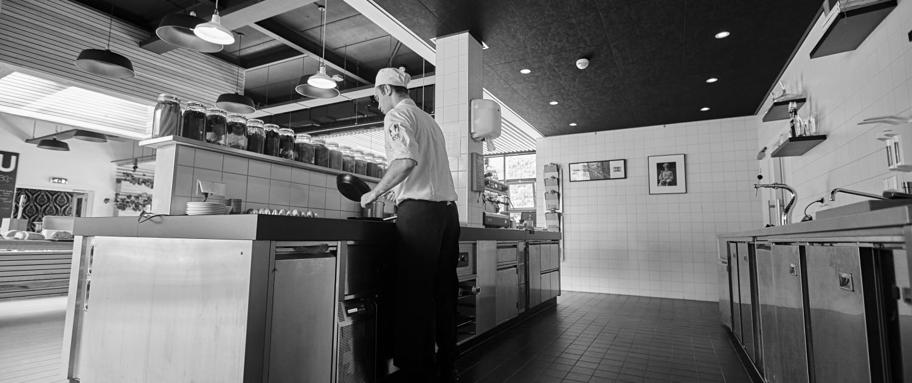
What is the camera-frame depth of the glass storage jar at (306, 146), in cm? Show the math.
Edges: (305, 133), (305, 162)
Real span across the line of sight: about 19.7 cm
Apparent span = 162 - 133 = 29 px
Focal length: about 420 px
Depth = focal length * real span / apparent span = 420 * 19.7 / 29 = 285.3 cm
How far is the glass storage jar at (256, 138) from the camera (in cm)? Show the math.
Edges: (255, 118), (255, 152)
Real span across the line of sight: about 20.3 cm
Apparent span = 152 - 118 = 34 px
Depth = focal length * real span / apparent span = 420 * 20.3 / 34 = 250.8 cm
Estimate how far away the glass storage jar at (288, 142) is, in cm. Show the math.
Edges: (287, 128), (287, 159)
Real span across the line of sight: about 20.0 cm
Apparent span = 159 - 128 = 31 px
Depth = focal length * real span / apparent span = 420 * 20.0 / 31 = 271.0 cm
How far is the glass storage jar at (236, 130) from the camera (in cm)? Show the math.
Edges: (238, 115), (236, 148)
Real span across the line of sight: about 19.5 cm
Apparent span = sqrt((238 - 236)^2 + (148 - 115)^2) = 33 px
Depth = focal length * real span / apparent span = 420 * 19.5 / 33 = 248.2 cm
